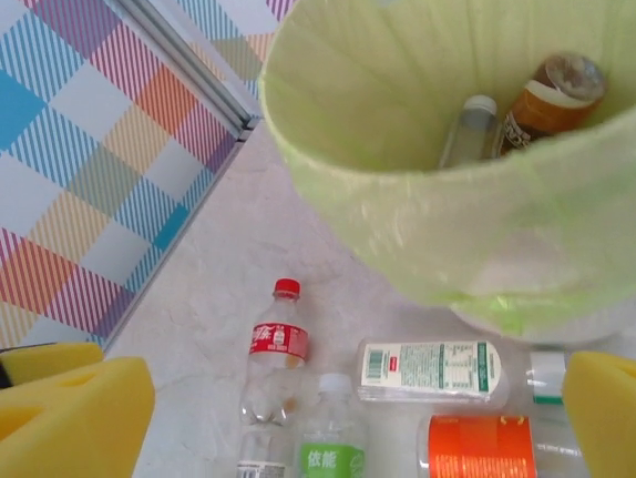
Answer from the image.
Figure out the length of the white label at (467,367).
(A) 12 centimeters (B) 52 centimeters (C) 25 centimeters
A
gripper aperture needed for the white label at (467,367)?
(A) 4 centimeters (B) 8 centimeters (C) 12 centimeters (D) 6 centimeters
A
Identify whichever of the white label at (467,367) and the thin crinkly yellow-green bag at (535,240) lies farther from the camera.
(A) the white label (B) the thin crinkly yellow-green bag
A
